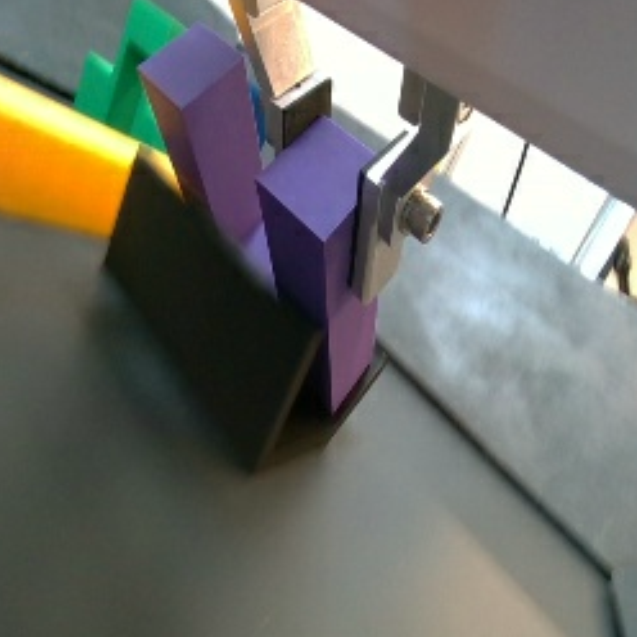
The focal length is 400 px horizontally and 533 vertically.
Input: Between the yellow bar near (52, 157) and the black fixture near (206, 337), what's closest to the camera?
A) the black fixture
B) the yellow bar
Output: A
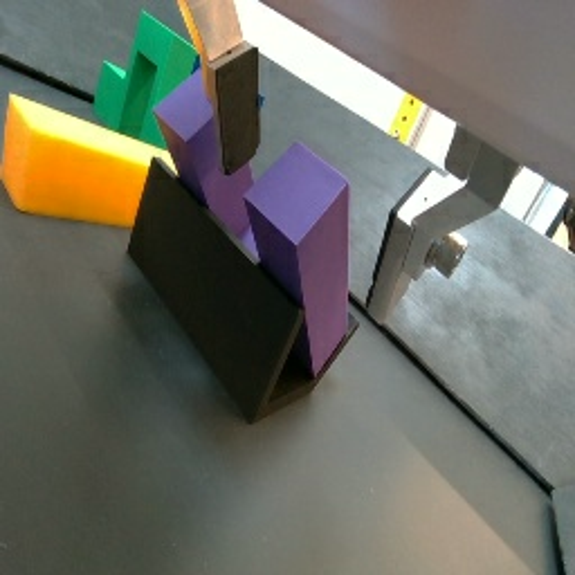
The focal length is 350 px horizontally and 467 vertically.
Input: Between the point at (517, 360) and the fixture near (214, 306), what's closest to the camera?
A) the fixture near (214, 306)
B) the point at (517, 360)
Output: A
